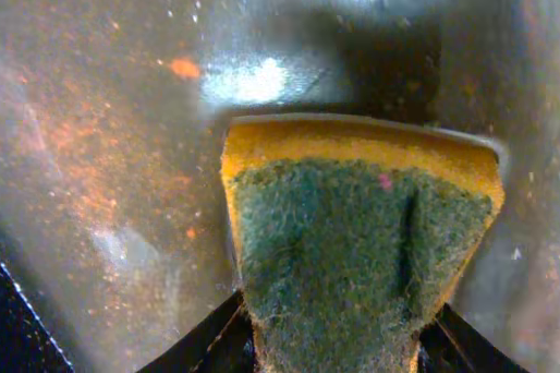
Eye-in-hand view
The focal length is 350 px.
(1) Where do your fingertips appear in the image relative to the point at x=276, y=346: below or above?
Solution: The fingertips appear above the point at x=276, y=346 in the image.
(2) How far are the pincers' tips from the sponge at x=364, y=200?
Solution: The sponge at x=364, y=200 is 4.1 centimetres away.
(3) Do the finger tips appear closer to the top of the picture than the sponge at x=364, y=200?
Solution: No.
